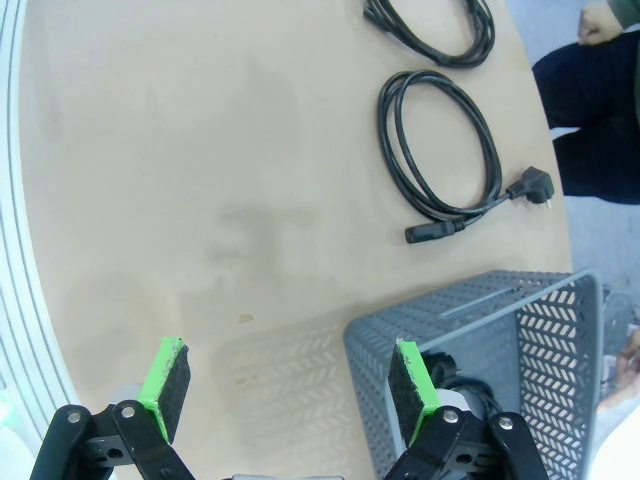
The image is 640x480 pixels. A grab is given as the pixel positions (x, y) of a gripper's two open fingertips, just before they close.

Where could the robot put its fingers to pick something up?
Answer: [[467, 145], [501, 140]]

